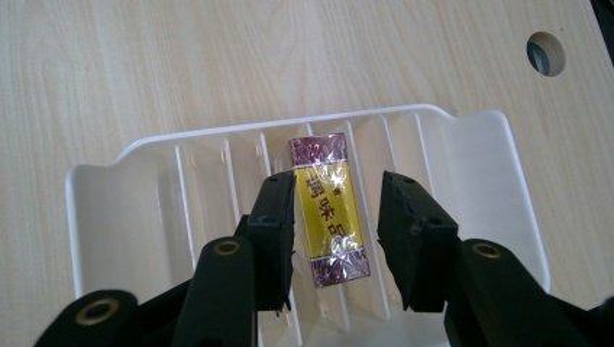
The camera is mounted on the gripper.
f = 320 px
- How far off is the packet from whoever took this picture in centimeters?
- ~12.4 centimeters
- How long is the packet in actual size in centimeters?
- ~5.8 centimeters
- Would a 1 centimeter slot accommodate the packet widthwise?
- nope
